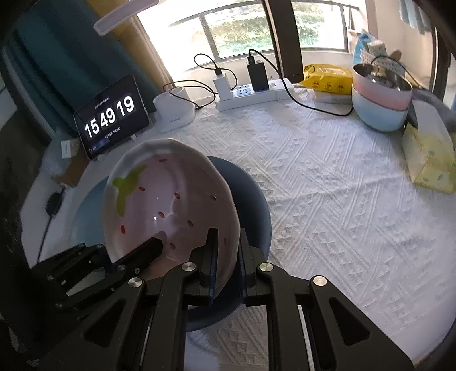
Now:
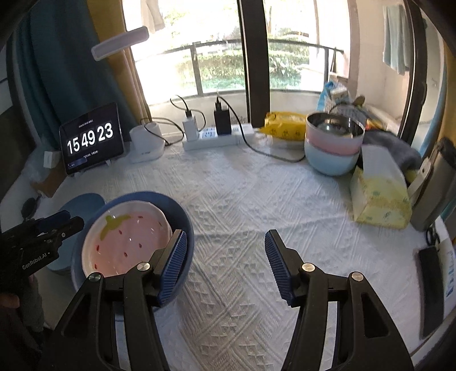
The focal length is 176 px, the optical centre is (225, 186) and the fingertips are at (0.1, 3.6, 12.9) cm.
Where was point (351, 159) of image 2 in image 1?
[403, 115]
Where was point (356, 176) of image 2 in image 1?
[409, 133]
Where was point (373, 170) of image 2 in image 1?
[426, 127]
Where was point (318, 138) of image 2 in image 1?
[369, 89]
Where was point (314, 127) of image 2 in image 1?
[364, 78]
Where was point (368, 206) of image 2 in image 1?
[425, 166]
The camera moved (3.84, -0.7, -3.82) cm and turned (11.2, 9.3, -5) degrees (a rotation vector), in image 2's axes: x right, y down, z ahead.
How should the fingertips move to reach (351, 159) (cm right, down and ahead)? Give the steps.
Same point in image 1: (403, 115)
Lens distortion: too large to triangulate
Estimated depth ~ 24.6 cm
Right of the camera ~ 21.9 cm
Down from the camera ~ -4.6 cm
From the fingertips = (right, down, depth) - fingertips = (21.9, -4.6, 24.6) - (0.1, 3.6, 12.9) = (21.8, -8.2, 11.7) cm
Is that point where the fingertips would close? no
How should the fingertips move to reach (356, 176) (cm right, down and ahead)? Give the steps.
Same point in image 1: (409, 133)
Lens distortion: too large to triangulate
Estimated depth ~ 24.1 cm
Right of the camera ~ 22.5 cm
Down from the camera ~ -1.8 cm
From the fingertips = (right, down, depth) - fingertips = (22.5, -1.8, 24.1) - (0.1, 3.6, 12.9) = (22.4, -5.4, 11.2) cm
Is that point where the fingertips would close? no
